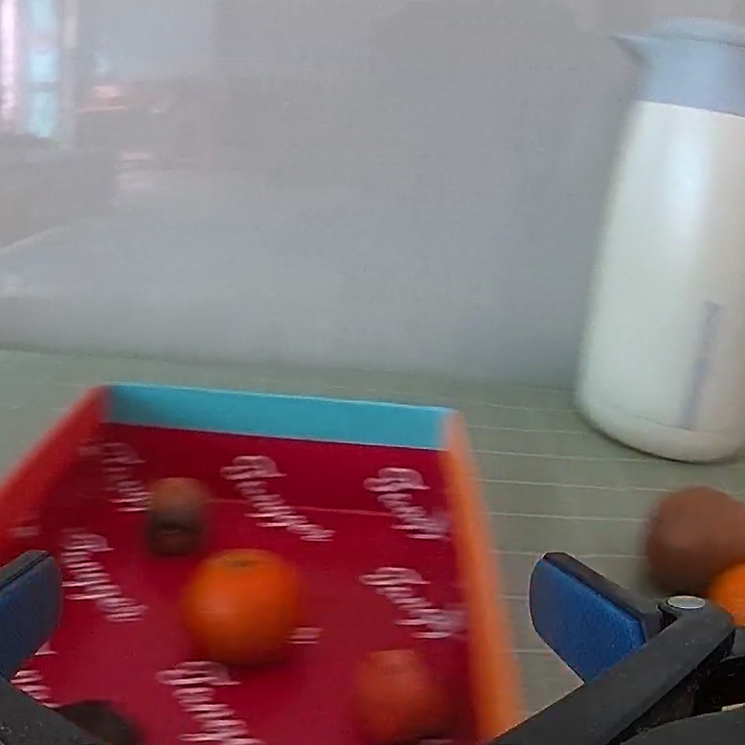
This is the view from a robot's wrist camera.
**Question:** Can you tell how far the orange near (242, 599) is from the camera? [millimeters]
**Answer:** 228 mm

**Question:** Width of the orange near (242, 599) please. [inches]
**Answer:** 1.6 in

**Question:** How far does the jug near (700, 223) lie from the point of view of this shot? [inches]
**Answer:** 13.7 in

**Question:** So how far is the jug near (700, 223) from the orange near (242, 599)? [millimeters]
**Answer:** 315 mm

